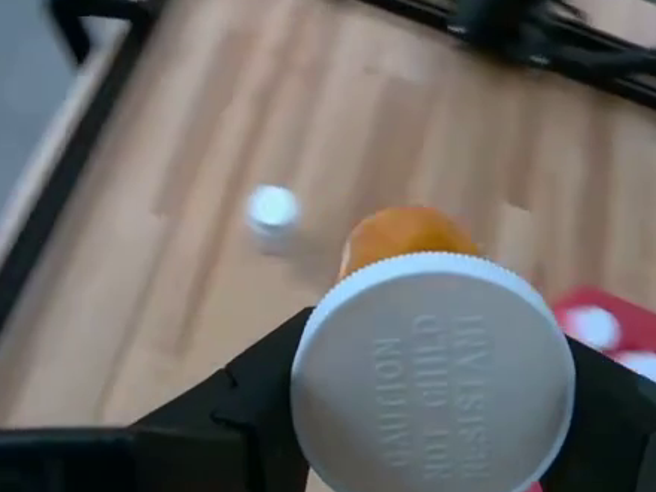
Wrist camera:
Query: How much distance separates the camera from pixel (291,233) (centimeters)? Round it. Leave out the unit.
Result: 48
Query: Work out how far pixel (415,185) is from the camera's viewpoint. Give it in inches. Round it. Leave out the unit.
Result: 20
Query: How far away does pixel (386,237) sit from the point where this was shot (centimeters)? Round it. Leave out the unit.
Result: 11
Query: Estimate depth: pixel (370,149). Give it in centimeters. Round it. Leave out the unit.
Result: 52
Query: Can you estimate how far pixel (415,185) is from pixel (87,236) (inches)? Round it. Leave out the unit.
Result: 12
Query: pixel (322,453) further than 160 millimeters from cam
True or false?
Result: false
